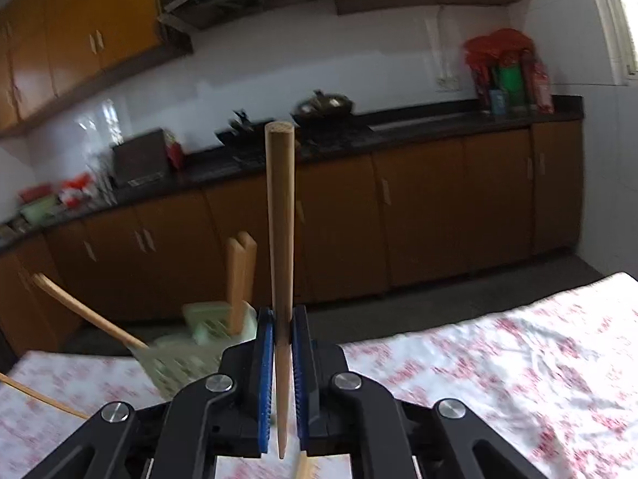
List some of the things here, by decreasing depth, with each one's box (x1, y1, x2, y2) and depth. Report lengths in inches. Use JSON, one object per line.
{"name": "brown wooden cabinet", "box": [133, 191, 226, 318], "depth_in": 62.8}
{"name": "brown wooden cabinet", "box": [11, 27, 54, 119], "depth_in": 61.6}
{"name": "brown wooden cabinet", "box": [296, 155, 389, 301], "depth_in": 56.6}
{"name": "brown wooden cabinet", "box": [373, 138, 471, 286], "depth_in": 54.1}
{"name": "brown wooden cabinet", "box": [464, 129, 534, 270], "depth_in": 49.8}
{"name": "brown wooden cabinet", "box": [531, 121, 584, 254], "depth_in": 46.1}
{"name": "light green plastic holder", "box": [130, 302, 257, 400], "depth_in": 12.2}

